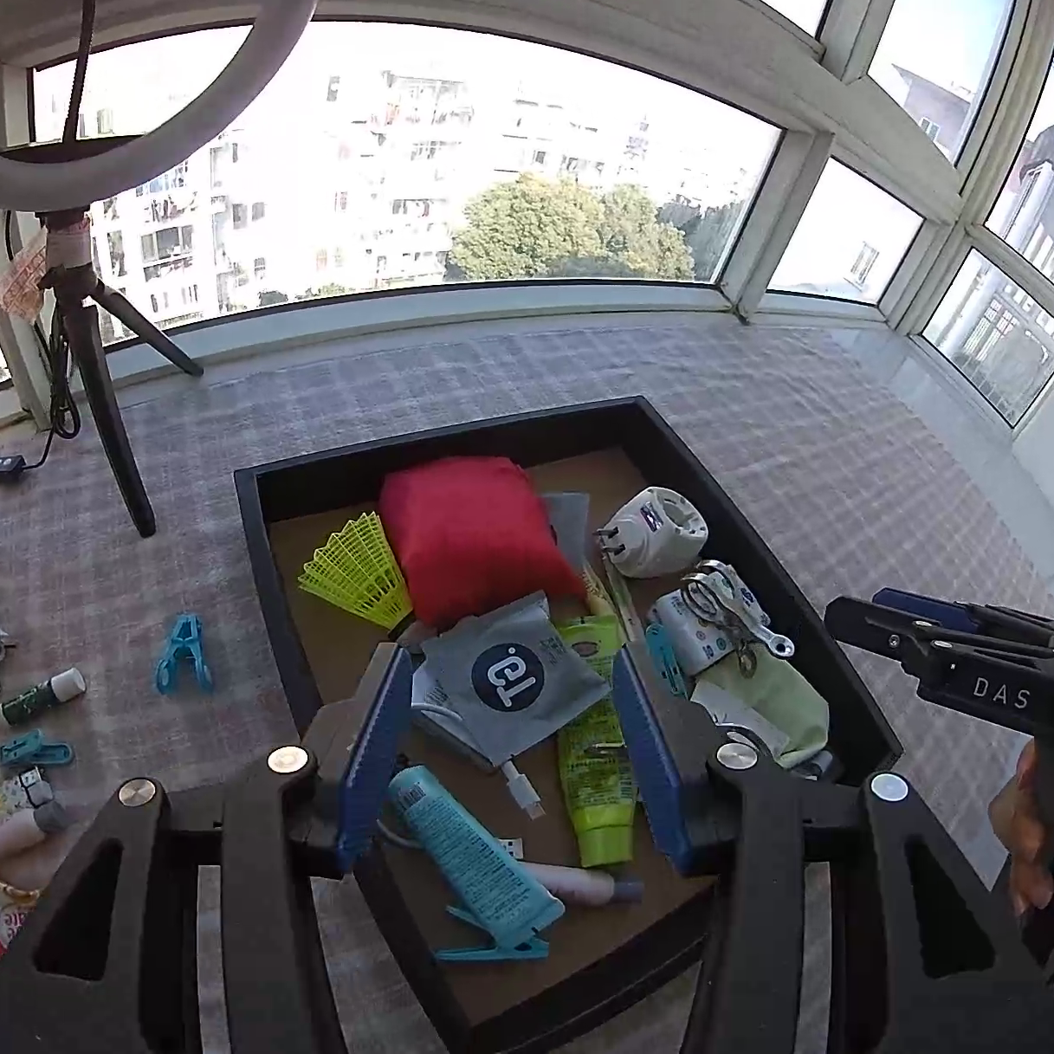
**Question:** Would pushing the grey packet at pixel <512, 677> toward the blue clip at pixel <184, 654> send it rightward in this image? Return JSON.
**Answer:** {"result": "no"}

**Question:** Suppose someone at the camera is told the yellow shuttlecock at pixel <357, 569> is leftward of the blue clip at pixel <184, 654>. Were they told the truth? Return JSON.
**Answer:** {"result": "no"}

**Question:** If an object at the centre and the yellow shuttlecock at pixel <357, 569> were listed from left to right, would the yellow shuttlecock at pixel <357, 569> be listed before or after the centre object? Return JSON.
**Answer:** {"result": "before"}

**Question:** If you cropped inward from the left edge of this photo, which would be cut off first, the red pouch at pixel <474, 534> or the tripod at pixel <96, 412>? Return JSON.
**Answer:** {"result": "the tripod"}

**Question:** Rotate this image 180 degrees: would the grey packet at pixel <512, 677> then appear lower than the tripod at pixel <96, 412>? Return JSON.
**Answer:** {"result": "no"}

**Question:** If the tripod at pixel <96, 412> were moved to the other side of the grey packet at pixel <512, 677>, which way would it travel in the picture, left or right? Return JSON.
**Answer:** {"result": "right"}

